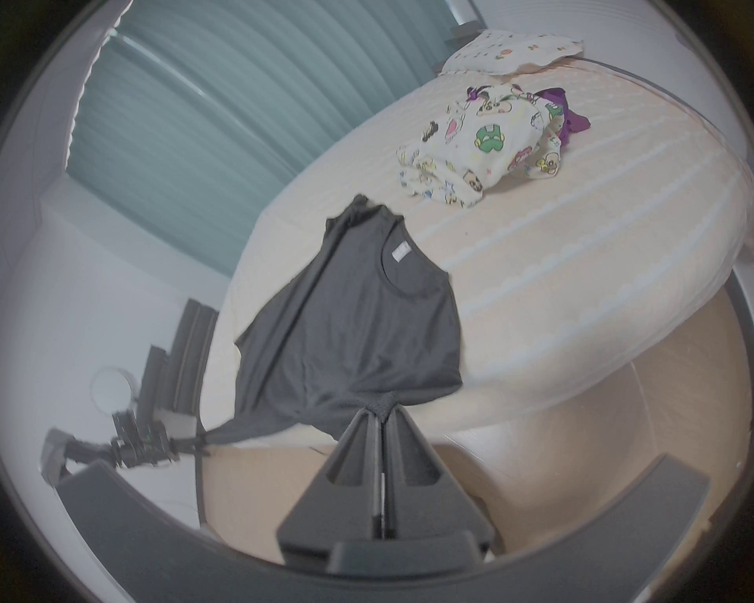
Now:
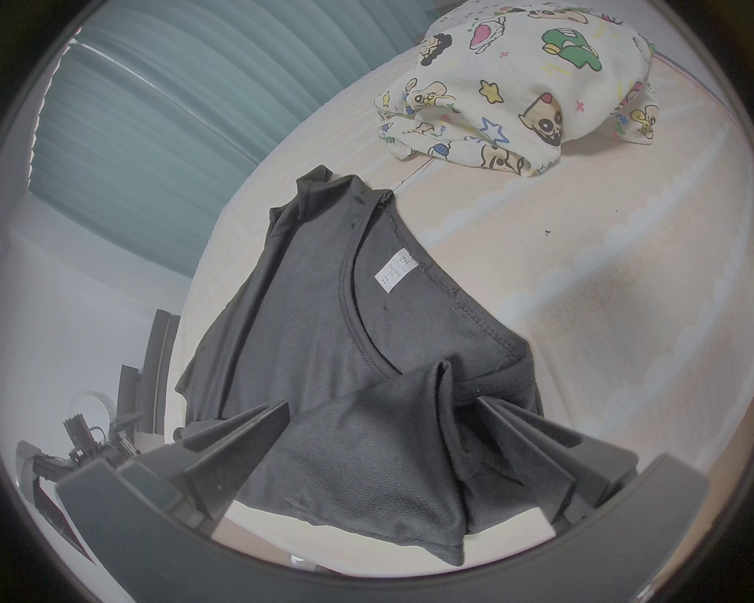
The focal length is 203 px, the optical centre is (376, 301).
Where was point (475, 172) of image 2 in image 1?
[442, 206]
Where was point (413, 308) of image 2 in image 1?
[407, 266]
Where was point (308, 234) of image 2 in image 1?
[355, 235]
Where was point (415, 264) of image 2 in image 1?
[410, 248]
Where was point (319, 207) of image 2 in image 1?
[362, 220]
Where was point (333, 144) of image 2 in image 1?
[366, 175]
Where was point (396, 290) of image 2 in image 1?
[401, 260]
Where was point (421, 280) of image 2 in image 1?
[412, 254]
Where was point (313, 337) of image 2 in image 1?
[360, 283]
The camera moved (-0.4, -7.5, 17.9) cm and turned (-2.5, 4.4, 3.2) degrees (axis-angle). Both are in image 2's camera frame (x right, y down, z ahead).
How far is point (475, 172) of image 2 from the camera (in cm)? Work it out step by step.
Match in image 1: (442, 206)
Lens distortion: too large to triangulate
Depth by eye ≈ 14.6 cm
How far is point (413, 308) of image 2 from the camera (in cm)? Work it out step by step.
Match in image 1: (407, 266)
Lens distortion: small
Without the rotation = (407, 266) rotated by (2.5, -4.4, -3.2) degrees = (389, 256)
Parallax in y = 256 - 308 = -52 px
Pixels from centre = 256 - 301 = -45 px
Depth = (focal length * move down - pixels from centre * move ahead) / parallax = (203 * (-7.5) - (-45) * 17.9) / (-52) = (-1522.5 - (-805.5)) / (-52) = -717 / (-52) = 13.8 cm
